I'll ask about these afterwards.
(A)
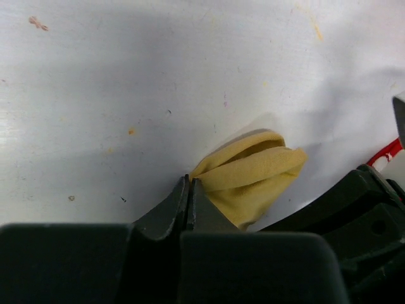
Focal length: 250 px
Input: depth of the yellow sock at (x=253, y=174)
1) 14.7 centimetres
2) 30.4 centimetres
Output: 1
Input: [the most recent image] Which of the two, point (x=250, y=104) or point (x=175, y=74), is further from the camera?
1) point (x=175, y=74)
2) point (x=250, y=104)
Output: 2
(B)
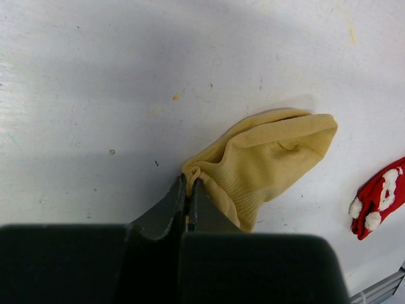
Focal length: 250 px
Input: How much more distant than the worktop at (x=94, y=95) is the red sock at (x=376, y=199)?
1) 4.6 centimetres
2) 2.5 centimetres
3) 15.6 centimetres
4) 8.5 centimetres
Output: 3
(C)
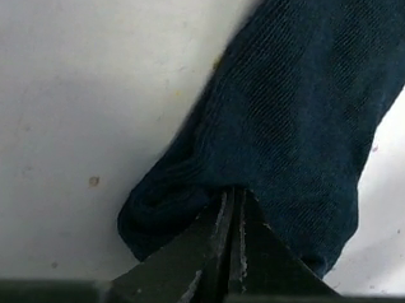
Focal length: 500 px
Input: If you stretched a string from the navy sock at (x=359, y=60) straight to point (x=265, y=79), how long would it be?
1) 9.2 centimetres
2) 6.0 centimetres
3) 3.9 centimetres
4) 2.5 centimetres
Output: 3
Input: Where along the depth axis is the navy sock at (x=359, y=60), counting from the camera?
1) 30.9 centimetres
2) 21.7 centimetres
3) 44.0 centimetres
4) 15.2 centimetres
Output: 4
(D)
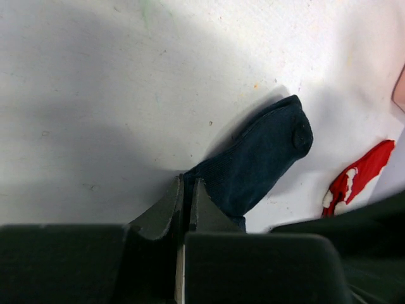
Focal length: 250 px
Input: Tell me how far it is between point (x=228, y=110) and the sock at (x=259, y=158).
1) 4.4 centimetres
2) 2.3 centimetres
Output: 1
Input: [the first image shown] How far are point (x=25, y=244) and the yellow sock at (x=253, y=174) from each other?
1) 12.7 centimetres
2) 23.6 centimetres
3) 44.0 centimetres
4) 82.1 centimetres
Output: 1
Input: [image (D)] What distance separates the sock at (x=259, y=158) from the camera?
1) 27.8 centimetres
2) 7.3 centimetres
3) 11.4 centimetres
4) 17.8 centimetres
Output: 4
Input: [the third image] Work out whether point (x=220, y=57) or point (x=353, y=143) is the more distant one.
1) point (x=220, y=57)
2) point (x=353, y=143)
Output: 2
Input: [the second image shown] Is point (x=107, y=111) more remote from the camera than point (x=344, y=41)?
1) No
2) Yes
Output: 1
